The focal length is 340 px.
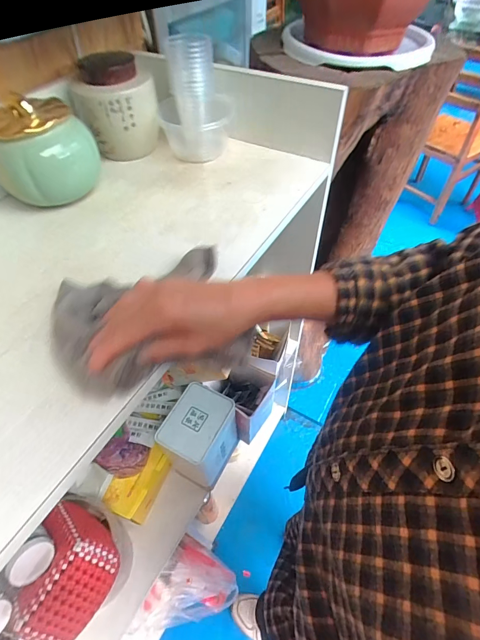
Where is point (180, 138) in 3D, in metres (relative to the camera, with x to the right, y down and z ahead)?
(-0.091, -0.278, 0.525)

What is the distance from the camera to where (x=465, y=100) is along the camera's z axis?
141.8 cm

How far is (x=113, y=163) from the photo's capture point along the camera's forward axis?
21.81 inches

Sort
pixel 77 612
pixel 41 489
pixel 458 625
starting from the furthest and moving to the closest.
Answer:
pixel 77 612, pixel 41 489, pixel 458 625

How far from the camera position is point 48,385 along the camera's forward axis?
31.3 cm

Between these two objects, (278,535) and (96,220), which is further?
(278,535)

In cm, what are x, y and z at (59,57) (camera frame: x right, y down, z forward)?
(-27.4, -39.9, 52.0)

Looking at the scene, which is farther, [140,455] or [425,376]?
[140,455]

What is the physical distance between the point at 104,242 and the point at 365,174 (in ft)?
1.90

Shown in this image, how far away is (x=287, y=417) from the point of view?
4.500ft

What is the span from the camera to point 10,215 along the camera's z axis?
0.47m

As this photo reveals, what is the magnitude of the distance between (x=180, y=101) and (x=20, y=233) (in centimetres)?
31.7

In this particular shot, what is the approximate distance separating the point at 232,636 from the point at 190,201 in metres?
1.21

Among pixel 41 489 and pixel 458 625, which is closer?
pixel 458 625

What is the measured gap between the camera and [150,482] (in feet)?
2.15

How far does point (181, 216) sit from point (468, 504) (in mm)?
430

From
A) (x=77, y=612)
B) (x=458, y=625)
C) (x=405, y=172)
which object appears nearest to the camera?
(x=458, y=625)

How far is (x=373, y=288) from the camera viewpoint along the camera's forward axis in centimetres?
32.0

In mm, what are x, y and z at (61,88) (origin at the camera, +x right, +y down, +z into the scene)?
(-264, -343, 507)

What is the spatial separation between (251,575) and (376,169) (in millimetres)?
1200

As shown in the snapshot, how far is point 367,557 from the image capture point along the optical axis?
0.20 metres

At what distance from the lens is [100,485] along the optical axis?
0.64 meters

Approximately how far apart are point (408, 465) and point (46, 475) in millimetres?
261
